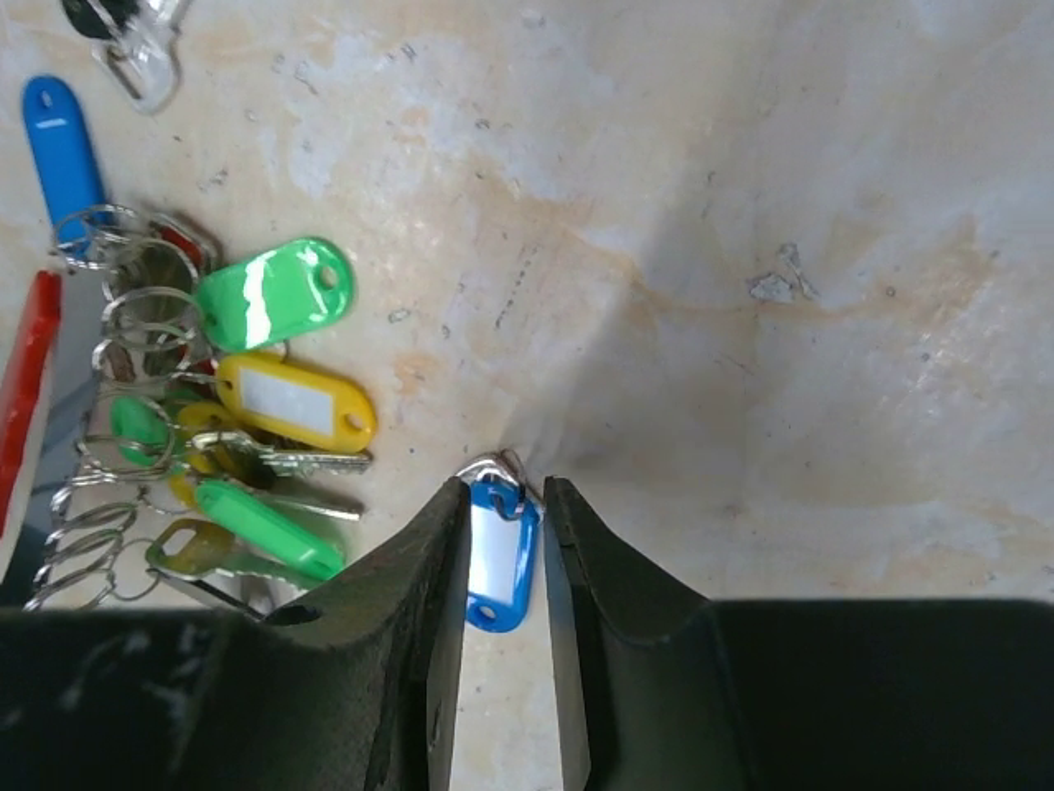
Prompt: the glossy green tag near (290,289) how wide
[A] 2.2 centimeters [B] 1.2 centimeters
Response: A

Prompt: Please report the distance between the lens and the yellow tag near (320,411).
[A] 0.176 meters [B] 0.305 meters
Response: A

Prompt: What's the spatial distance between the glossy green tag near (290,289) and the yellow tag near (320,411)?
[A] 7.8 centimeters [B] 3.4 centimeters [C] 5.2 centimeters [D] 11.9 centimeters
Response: B

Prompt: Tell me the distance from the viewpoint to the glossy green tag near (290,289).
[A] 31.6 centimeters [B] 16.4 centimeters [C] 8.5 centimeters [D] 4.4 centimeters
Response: B

